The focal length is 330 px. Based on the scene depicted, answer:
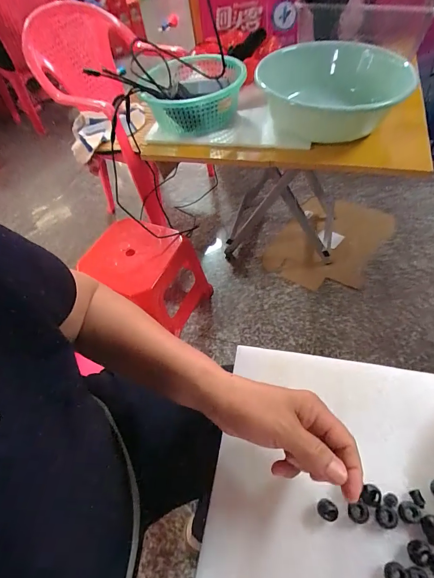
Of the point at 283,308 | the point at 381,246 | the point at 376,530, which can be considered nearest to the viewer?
the point at 376,530

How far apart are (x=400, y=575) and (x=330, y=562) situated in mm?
54

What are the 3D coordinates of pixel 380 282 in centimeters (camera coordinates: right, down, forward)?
(54.8, -2.4, 111.1)

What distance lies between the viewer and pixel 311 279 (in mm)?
1149

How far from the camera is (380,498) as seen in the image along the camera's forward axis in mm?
300

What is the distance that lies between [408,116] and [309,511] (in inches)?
36.11

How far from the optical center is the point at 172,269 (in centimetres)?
109.8

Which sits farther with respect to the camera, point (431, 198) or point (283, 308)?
point (431, 198)

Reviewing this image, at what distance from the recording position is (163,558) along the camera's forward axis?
0.699m

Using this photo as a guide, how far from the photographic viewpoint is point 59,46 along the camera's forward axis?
1423 millimetres

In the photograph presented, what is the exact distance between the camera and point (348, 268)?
1.170 m

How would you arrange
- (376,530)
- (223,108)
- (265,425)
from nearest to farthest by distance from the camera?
(265,425) → (376,530) → (223,108)

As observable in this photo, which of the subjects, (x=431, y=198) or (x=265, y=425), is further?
(x=431, y=198)

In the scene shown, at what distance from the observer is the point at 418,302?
3.394ft

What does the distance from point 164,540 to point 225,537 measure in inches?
20.59

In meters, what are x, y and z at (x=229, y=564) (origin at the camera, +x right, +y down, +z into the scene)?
(0.012, 0.249, 0.299)

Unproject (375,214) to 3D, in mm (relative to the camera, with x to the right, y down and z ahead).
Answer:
(629, -296, 1308)

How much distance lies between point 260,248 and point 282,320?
1.049 feet

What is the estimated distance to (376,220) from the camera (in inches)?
50.71

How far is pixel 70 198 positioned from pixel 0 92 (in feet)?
3.400

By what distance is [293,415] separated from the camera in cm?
26.5

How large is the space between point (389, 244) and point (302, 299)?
435 millimetres

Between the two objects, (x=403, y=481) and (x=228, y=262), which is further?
(x=228, y=262)
